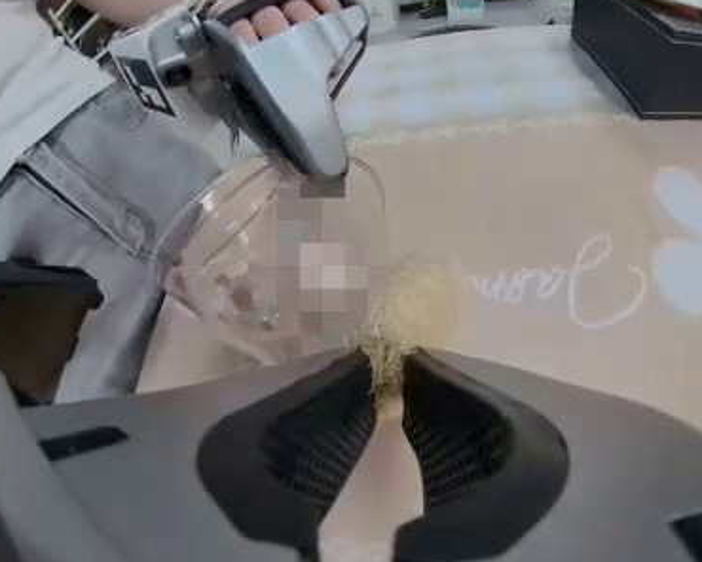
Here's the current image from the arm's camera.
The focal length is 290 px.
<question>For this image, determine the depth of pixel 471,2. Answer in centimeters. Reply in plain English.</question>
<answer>From the lens, pixel 471,2 is about 165.5 centimetres away.</answer>
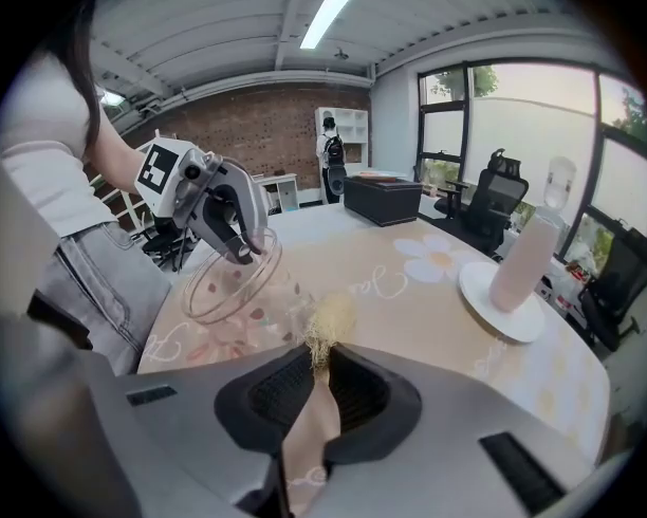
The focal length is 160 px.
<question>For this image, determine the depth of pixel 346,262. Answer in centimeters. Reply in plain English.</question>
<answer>From the lens, pixel 346,262 is about 25.9 centimetres away.</answer>
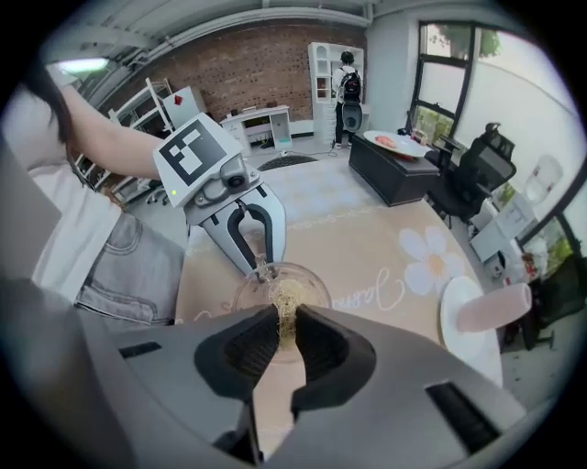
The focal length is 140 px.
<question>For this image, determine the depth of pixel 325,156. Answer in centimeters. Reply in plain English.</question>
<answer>From the lens, pixel 325,156 is about 210.0 centimetres away.</answer>
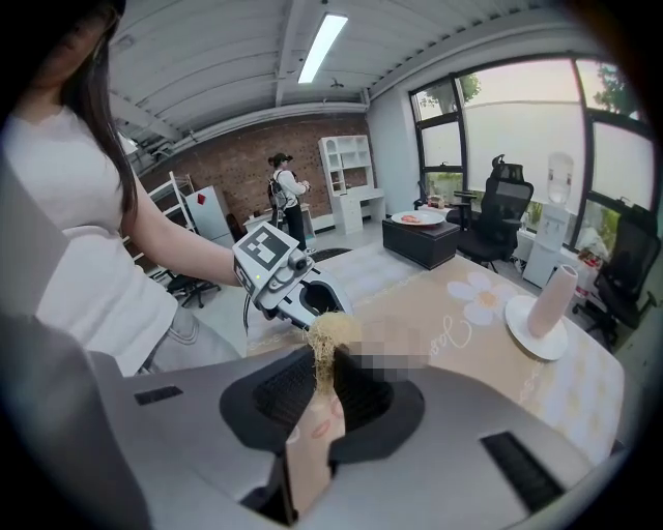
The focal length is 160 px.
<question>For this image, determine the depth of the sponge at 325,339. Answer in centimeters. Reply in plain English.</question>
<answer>From the lens, the sponge at 325,339 is about 10.2 centimetres away.</answer>
